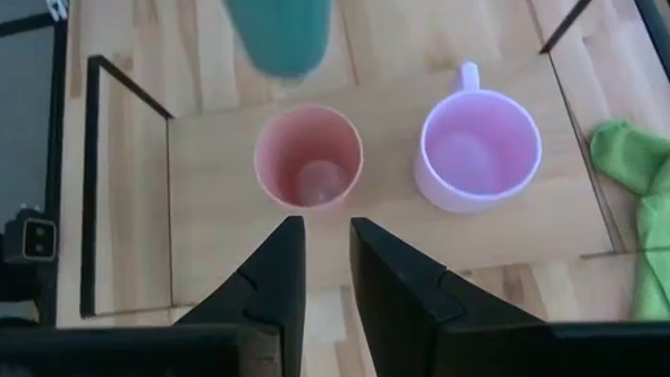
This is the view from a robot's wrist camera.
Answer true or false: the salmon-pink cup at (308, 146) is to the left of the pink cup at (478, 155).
true
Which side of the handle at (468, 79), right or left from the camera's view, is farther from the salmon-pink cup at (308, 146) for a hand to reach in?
right
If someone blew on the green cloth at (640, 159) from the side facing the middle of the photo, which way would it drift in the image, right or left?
right
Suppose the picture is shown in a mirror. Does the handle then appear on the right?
no
